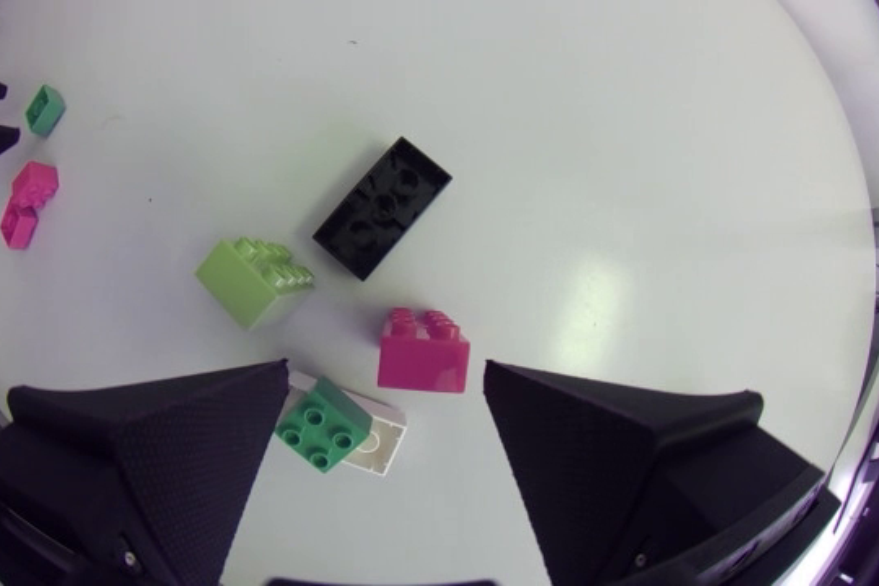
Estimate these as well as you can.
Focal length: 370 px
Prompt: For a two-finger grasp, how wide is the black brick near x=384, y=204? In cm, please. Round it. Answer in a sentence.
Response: The breadth of the black brick near x=384, y=204 is about 3 centimetres.

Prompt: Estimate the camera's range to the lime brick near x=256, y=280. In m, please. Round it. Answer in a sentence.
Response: The distance between the lens and the lime brick near x=256, y=280 is 0.13 metres.

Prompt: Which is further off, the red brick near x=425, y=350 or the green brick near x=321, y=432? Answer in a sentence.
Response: Out of the red brick near x=425, y=350 and the green brick near x=321, y=432, the one further from the camera is the green brick.

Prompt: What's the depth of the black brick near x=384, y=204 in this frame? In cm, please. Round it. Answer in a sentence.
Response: The black brick near x=384, y=204 has a depth from the camera of 17 centimetres.

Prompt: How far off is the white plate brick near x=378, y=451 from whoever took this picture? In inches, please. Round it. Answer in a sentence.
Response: The range from the camera to the white plate brick near x=378, y=451 is 7 inches.

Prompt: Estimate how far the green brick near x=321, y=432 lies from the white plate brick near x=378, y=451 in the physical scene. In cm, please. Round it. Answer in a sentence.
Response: Taking depth into account, the white plate brick near x=378, y=451 and the green brick near x=321, y=432 are 4 centimetres apart.

